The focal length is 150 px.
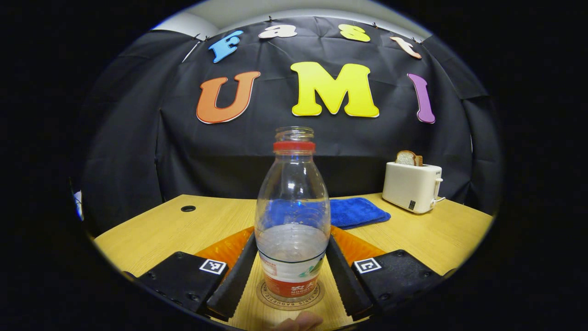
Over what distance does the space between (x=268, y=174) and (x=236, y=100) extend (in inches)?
20.46

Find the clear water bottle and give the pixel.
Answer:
(293,216)

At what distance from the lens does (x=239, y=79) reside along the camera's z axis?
0.477 m

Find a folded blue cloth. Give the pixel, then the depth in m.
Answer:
(358,211), 0.340 m

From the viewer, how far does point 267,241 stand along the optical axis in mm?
99

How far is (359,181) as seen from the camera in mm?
504

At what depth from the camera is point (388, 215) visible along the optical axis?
0.309 metres

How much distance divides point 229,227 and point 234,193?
24.1 centimetres

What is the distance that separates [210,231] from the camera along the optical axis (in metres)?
0.267

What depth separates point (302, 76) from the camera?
45.7 cm

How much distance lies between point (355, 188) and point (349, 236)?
0.438 metres

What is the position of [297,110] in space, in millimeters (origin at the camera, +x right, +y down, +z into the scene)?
(15, -227, 468)

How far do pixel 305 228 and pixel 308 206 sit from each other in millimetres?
18

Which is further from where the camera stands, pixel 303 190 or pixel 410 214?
pixel 410 214

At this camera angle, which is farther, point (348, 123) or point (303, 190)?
point (348, 123)

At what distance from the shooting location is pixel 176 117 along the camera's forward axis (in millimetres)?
481

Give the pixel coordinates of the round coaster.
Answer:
(289, 301)

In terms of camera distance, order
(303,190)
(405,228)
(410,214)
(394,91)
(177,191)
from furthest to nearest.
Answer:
(177,191) > (394,91) > (410,214) > (405,228) > (303,190)

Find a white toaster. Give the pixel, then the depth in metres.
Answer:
(411, 186), 0.327 metres

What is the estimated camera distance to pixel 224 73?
0.478m

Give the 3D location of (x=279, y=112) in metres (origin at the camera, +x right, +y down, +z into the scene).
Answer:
(-0.045, -0.221, 0.472)
